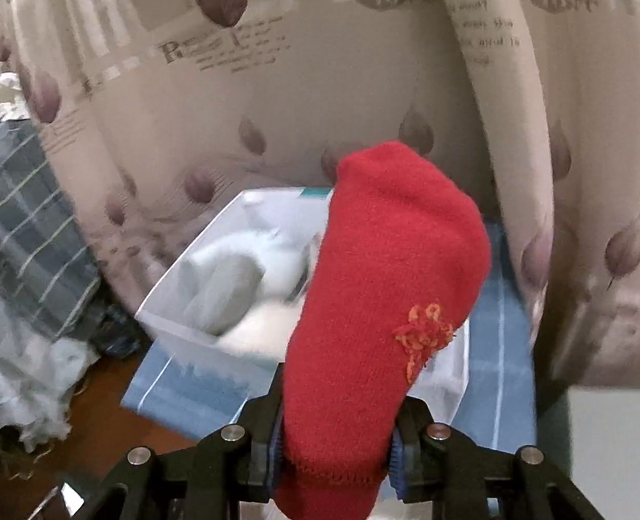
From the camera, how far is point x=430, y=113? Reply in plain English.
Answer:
The camera depth at point x=430, y=113 is 38.8 centimetres.
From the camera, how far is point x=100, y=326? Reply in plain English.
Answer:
The camera depth at point x=100, y=326 is 84.7 centimetres.
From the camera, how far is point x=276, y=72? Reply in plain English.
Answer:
The camera depth at point x=276, y=72 is 42.5 centimetres.
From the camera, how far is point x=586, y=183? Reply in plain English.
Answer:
The camera depth at point x=586, y=183 is 28.4 centimetres.
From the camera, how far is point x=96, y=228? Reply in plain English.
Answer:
The camera depth at point x=96, y=228 is 67.6 centimetres.
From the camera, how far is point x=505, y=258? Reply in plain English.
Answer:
The camera depth at point x=505, y=258 is 39.8 centimetres.
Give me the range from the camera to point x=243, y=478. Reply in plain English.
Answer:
In this image, the depth of point x=243, y=478 is roughly 6.2 centimetres.
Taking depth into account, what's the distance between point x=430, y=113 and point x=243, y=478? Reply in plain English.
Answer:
The segment joining point x=430, y=113 and point x=243, y=478 has a length of 44.9 centimetres.
